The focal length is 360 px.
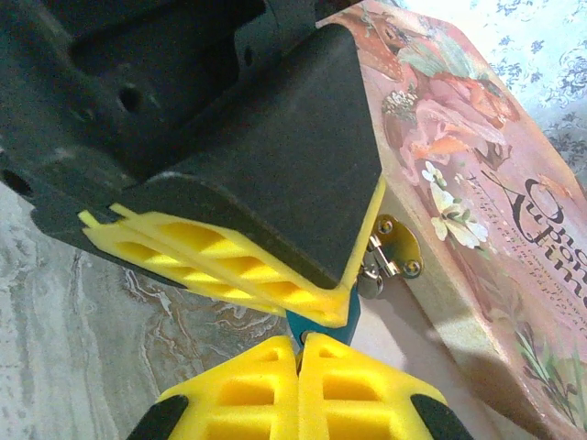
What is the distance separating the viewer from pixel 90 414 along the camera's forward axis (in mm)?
116

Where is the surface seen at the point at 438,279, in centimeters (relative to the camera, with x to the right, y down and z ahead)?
(4.3, 1.8, 10.7)

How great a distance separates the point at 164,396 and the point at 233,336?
9.0 centimetres

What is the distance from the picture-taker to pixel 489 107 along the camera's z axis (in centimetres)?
19.7

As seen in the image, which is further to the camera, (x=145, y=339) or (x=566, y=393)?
(x=145, y=339)

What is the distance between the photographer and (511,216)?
147 millimetres

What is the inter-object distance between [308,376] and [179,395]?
24 millimetres

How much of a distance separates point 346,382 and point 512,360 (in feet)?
0.20

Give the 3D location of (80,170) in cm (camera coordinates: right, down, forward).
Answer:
(-2.6, -0.6, 4.3)

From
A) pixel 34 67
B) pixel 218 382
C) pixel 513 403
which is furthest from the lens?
pixel 513 403

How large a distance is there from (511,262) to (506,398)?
48 millimetres

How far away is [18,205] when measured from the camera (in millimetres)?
135

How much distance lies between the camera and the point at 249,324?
159 millimetres

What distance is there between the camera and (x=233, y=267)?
6.9cm

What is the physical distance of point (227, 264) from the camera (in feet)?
0.22

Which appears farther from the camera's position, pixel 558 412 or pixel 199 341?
pixel 199 341

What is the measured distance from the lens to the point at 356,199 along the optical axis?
71 millimetres
